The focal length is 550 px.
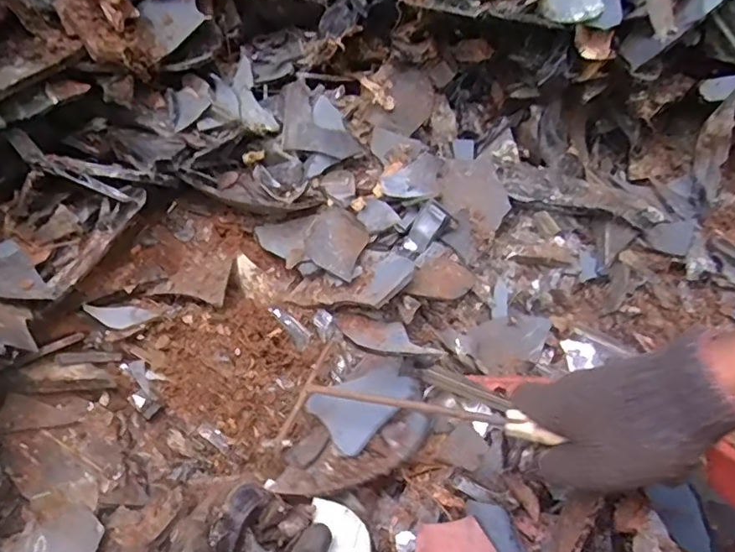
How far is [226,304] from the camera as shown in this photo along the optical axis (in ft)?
2.29

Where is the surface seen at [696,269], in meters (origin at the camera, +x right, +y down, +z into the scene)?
(0.432, -0.004, 0.759)

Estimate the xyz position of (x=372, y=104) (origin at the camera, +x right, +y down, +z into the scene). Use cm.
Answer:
(0.4, -24.5, 83.5)

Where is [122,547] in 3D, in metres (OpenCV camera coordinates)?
(-0.230, 0.254, 0.479)

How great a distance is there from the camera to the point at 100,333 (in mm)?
637

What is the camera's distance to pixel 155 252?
2.375ft

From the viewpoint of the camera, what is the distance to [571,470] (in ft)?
1.19

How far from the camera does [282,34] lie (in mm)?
910

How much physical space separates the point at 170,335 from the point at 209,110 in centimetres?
31.4

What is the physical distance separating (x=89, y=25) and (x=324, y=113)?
0.31 metres

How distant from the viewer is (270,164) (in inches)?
31.33

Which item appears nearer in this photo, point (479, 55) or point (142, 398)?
point (142, 398)

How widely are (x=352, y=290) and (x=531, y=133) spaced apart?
0.38m

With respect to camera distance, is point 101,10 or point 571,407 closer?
point 571,407

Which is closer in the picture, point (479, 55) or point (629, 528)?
point (629, 528)

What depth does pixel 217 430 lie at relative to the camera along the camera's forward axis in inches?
23.60

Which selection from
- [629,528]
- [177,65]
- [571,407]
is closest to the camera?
[571,407]

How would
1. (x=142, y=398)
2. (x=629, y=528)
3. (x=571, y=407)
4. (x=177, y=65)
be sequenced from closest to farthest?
(x=571, y=407) < (x=629, y=528) < (x=142, y=398) < (x=177, y=65)

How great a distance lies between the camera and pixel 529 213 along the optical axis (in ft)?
2.60

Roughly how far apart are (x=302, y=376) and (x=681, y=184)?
2.034ft

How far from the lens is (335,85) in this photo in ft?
2.85

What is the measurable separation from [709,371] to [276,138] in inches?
24.52

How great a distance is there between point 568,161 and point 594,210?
0.09 metres
